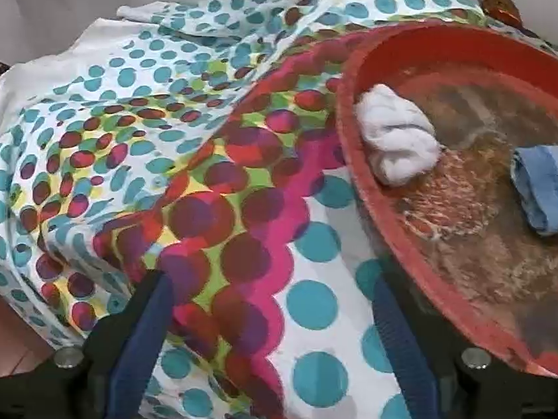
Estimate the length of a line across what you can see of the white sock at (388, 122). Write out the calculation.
Actual size ≈ 5.5 cm
Edges: (370, 89), (418, 175)
Size in pixels = √((418 - 370)² + (175 - 89)²) = 98 px
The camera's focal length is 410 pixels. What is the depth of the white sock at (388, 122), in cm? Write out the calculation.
Depth = focal length · actual size / size in pixels = 410 · 5.5 / 98 = 23.0 cm
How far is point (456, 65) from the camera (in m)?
0.330
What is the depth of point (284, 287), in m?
0.181
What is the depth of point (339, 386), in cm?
15.1
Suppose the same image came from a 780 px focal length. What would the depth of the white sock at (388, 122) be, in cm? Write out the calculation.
Depth = focal length · actual size / size in pixels = 780 · 5.5 / 98 = 43.8 cm
